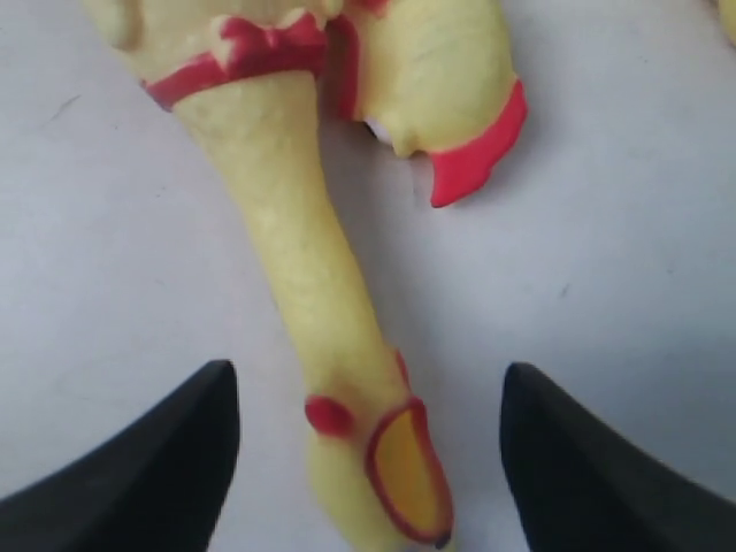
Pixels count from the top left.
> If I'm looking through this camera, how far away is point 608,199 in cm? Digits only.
20.4
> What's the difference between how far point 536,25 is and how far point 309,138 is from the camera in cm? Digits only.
4.8
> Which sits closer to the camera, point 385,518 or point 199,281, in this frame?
point 385,518
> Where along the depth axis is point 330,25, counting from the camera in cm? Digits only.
18.1
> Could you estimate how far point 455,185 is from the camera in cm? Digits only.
18.3
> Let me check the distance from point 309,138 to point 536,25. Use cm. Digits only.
10.2
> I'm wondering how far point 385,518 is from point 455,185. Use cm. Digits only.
9.9
